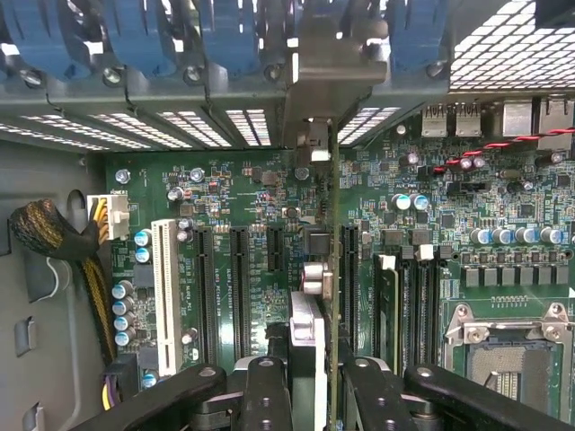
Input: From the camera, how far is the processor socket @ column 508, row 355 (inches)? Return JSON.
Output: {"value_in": 8.1}
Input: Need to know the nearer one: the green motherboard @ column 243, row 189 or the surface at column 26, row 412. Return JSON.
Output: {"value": "surface at column 26, row 412"}
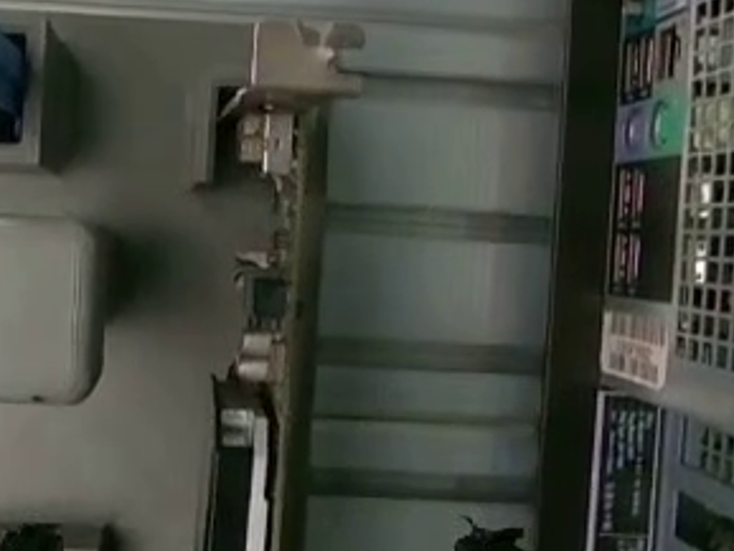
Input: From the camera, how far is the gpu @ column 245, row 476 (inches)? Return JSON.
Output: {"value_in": 8.6}
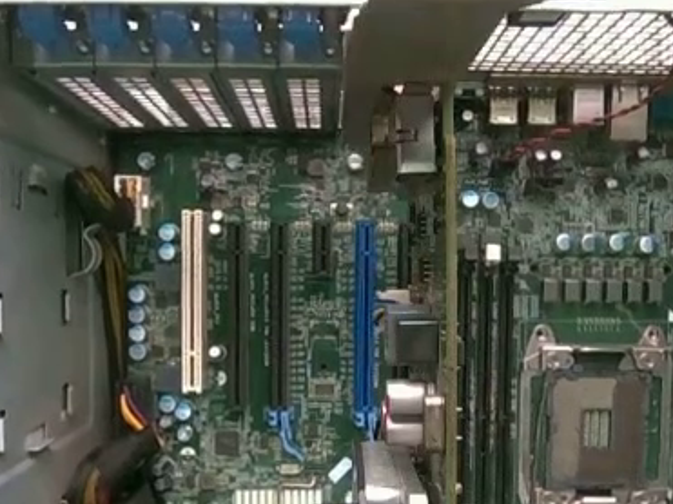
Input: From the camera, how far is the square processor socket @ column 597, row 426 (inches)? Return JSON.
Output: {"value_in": 13.6}
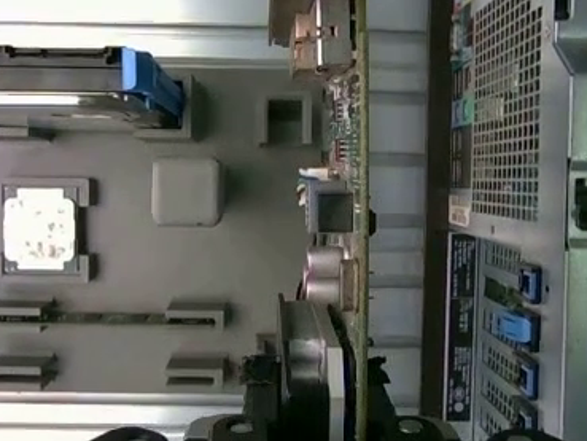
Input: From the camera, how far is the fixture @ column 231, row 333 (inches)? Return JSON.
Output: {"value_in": 16.0}
